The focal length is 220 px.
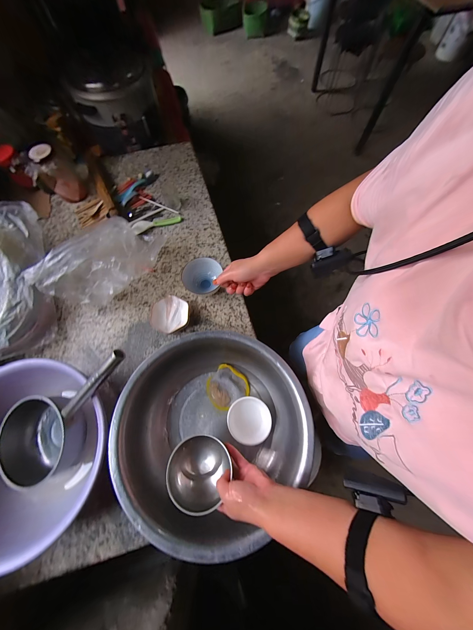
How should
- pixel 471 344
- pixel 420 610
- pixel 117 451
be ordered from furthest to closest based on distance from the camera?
pixel 117 451
pixel 420 610
pixel 471 344

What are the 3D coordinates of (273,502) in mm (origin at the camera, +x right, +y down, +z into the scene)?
(54, 273, 320)

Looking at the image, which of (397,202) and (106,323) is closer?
(397,202)

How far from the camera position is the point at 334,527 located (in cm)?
27.3

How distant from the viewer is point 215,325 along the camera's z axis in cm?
60.3

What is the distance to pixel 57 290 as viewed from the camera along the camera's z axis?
0.544 meters

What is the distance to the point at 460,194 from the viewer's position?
160mm

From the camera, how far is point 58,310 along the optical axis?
0.619m

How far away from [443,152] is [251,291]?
360mm

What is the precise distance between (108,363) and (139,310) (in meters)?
0.249

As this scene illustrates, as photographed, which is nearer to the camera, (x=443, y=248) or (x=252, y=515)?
(x=443, y=248)

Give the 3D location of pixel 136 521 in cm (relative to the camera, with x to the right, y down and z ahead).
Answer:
(-16.9, 34.8, 36.9)

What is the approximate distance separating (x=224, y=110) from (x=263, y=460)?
2828 millimetres

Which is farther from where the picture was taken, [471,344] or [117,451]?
[117,451]

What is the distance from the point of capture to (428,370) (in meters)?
0.179

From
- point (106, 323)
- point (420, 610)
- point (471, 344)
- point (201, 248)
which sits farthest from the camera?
point (201, 248)

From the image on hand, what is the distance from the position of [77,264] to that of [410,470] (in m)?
0.706

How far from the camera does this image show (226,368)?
546 millimetres

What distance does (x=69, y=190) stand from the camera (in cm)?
103.5

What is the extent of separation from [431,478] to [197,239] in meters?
0.704

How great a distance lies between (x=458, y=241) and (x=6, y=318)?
0.786m

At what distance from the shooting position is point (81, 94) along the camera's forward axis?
2.315 ft

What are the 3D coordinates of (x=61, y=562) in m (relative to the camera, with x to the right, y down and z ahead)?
(-0.351, 0.497, 0.439)
